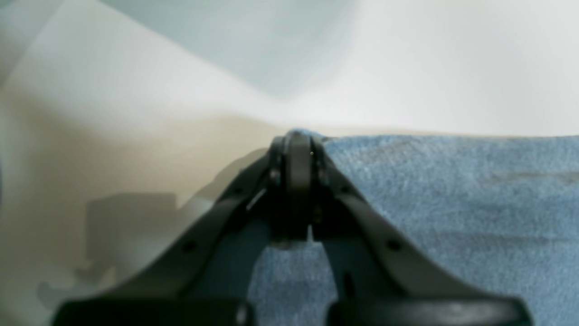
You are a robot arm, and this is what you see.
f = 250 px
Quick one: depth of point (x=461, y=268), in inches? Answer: 5.7
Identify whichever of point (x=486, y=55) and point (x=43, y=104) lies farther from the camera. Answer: point (x=486, y=55)
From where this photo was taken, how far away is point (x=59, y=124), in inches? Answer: 5.8
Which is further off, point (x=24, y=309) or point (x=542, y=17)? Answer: point (x=542, y=17)
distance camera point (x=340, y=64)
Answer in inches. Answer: 6.5
